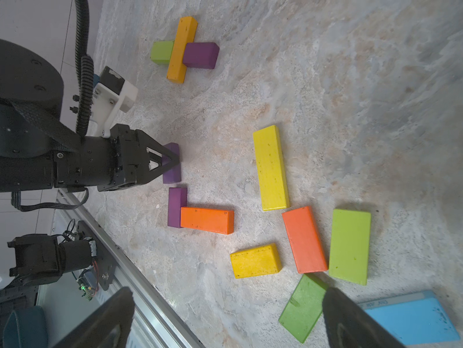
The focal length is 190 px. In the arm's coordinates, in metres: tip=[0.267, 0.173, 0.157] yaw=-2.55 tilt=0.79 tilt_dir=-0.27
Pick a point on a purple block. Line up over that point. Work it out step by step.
Purple block: pixel (201, 55)
Spot straight below the gripper: (298, 248)
Gap right in the picture ≈ -0.132 m
Gap up in the picture ≈ 0.253 m
Picture right, in the arm's axes = (cos(yaw), sin(yaw)) = (cos(-2.55), sin(-2.55)) = (-0.830, -0.558)
Picture up, in the arm's axes = (-sin(yaw), cos(yaw)) = (0.558, -0.830)
Move = gap right × picture right + gap up × picture up = -0.132 × (-0.830, -0.558) + 0.253 × (0.558, -0.830) = (0.251, -0.136) m
Goal = tip + move = (0.267, 0.173) + (0.251, -0.136) = (0.518, 0.037) m
Length of the move = √(0.251² + (-0.136)²) = 0.285 m
Lined up already (within 0.02 m)? 0.285 ≥ 0.02, so no
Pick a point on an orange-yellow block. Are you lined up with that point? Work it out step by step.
Orange-yellow block: pixel (182, 49)
Spot straight below the gripper: (298, 248)
Gap right in the picture ≈ -0.172 m
Gap up in the picture ≈ 0.280 m
Picture right, in the arm's axes = (cos(yaw), sin(yaw)) = (cos(-2.55), sin(-2.55)) = (-0.830, -0.558)
Picture up, in the arm's axes = (-sin(yaw), cos(yaw)) = (0.558, -0.830)
Move = gap right × picture right + gap up × picture up = -0.172 × (-0.830, -0.558) + 0.280 × (0.558, -0.830) = (0.299, -0.136) m
Goal = tip + move = (0.267, 0.173) + (0.299, -0.136) = (0.566, 0.037) m
Length of the move = √(0.299² + (-0.136)²) = 0.328 m
Lined up (within 0.02 m)? 0.328 ≥ 0.02, so no
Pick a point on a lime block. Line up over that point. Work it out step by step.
Lime block: pixel (162, 53)
Spot straight below the gripper: (298, 248)
Gap right in the picture ≈ -0.224 m
Gap up in the picture ≈ 0.295 m
Picture right, in the arm's axes = (cos(yaw), sin(yaw)) = (cos(-2.55), sin(-2.55)) = (-0.830, -0.558)
Picture up, in the arm's axes = (-sin(yaw), cos(yaw)) = (0.558, -0.830)
Move = gap right × picture right + gap up × picture up = -0.224 × (-0.830, -0.558) + 0.295 × (0.558, -0.830) = (0.351, -0.120) m
Goal = tip + move = (0.267, 0.173) + (0.351, -0.120) = (0.618, 0.053) m
Length of the move = √(0.351² + (-0.120)²) = 0.371 m
Lined up already (within 0.02 m)? 0.371 ≥ 0.02, so no
